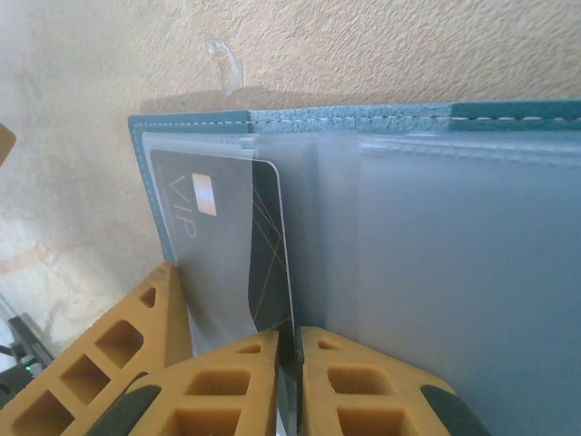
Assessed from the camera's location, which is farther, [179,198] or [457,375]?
[179,198]

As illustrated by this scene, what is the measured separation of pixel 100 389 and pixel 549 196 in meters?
0.11

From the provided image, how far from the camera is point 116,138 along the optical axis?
5.45 inches

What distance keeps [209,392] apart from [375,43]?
7.6 centimetres

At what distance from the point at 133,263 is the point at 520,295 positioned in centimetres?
15.2

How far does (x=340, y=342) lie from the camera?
0.267ft

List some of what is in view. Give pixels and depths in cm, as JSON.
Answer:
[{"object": "table", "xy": [363, 45], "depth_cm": 6.7}, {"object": "open teal card holder", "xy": [191, 120], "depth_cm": 10.2}]

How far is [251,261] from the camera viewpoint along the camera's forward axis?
0.09m

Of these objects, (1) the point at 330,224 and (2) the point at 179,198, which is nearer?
(1) the point at 330,224

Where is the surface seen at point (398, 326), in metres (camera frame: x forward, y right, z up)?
(0.072, 0.022, -0.022)

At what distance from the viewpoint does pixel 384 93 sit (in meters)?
0.07

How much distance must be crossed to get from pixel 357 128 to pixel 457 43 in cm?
2.2

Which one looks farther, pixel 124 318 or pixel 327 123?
pixel 124 318

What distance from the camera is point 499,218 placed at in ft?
0.18

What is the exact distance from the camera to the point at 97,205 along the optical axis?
170 millimetres

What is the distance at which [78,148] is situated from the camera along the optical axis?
0.17 metres

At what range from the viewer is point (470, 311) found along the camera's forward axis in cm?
6.1

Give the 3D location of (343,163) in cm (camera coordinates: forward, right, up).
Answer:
(6.9, 1.1, 1.0)
